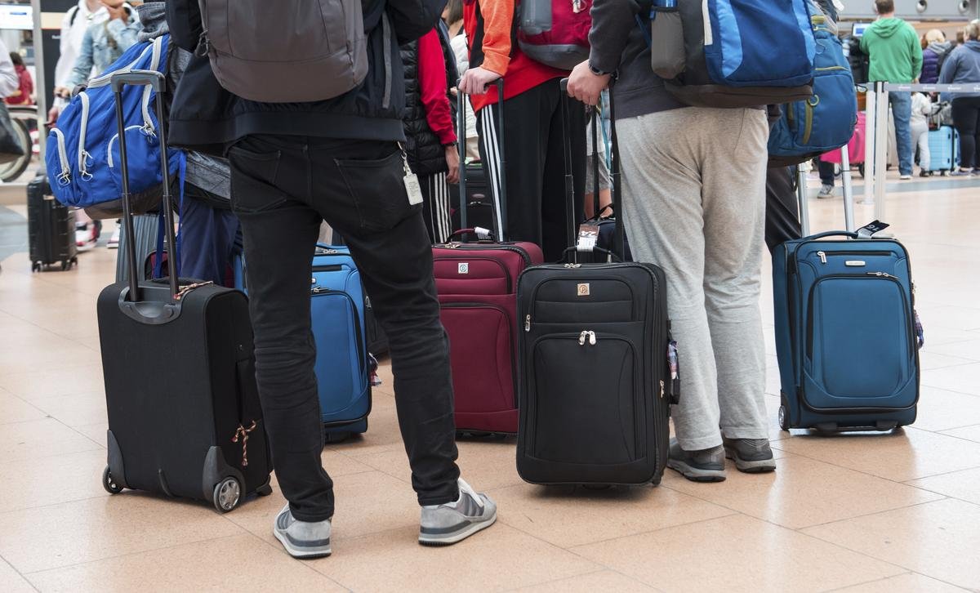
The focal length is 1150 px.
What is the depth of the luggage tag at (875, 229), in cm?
333.0
